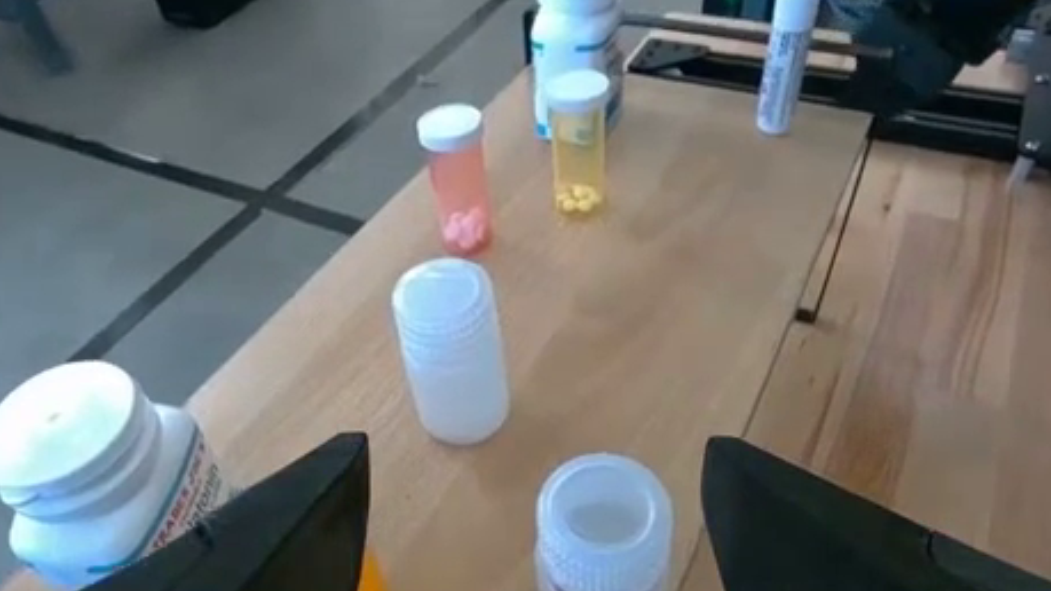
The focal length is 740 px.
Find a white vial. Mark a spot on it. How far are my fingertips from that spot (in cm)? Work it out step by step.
Where the fingertips would meet: at (552, 473), depth ~ 11.0 cm
White vial: at (603, 511), depth ~ 17.0 cm
Ahead = object depth - fingertip depth = 17.0 - 11.0 = 6.0 cm
Right of the fingertips ~ 1.7 cm
Down from the fingertips ~ 1.9 cm
Distance = sqrt(ahead**2 + right**2 + down**2) = sqrt(6.0**2 + 1.7**2 + 1.9**2) = 6.5 cm
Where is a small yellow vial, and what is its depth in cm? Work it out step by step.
Pixel: (578, 92)
Edge pixels: (578, 72), (578, 216)
Size in the image = 216 - 72 = 144 px
Actual size ~ 6.4 cm
Distance = focal length * actual size / size in the image = 740 * 6.4 / 144 = 32.9 cm
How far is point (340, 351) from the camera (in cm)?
30.7
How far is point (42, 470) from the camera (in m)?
0.170
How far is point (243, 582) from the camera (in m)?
0.063
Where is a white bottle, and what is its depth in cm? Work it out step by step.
Pixel: (95, 459)
Edge pixels: (13, 505), (188, 414)
Size in the image = sqrt((188 - 13)**2 + (505 - 414)**2) = 197 px
Actual size ~ 4.7 cm
Distance = focal length * actual size / size in the image = 740 * 4.7 / 197 = 17.7 cm
